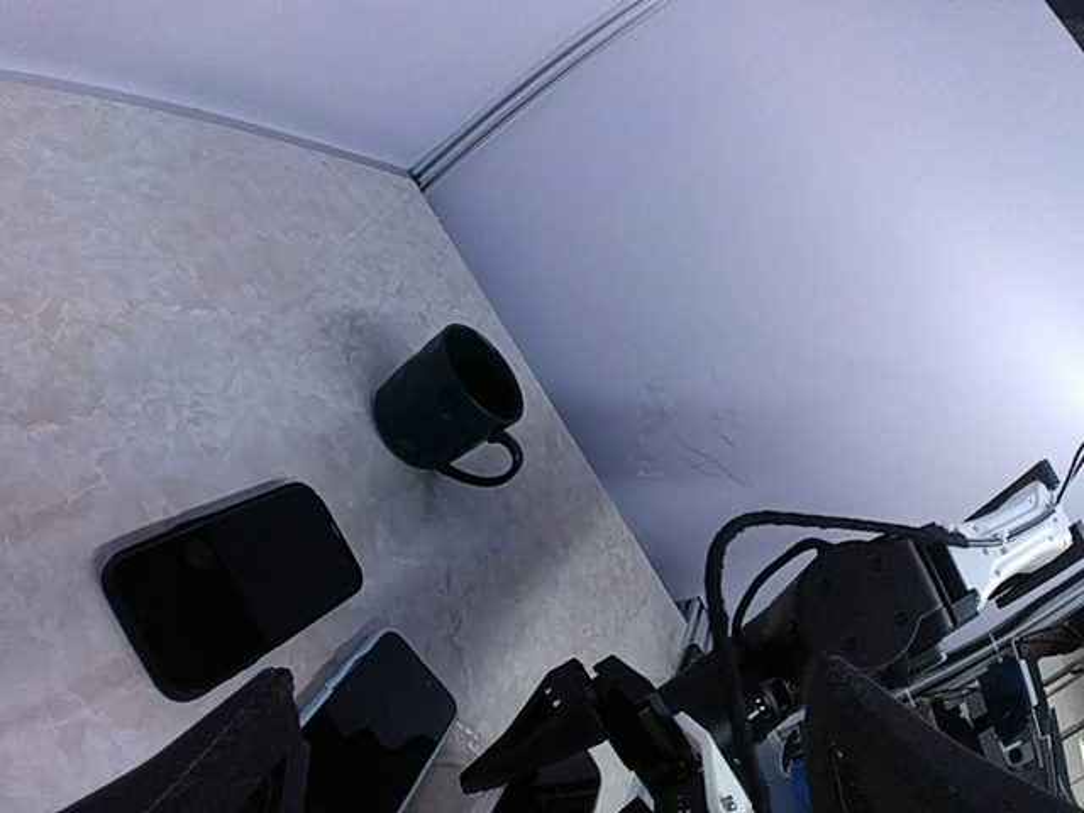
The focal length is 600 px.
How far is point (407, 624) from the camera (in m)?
0.361
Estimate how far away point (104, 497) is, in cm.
23.4
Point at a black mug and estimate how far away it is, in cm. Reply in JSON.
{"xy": [453, 398], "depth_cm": 41.5}
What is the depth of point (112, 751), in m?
0.173
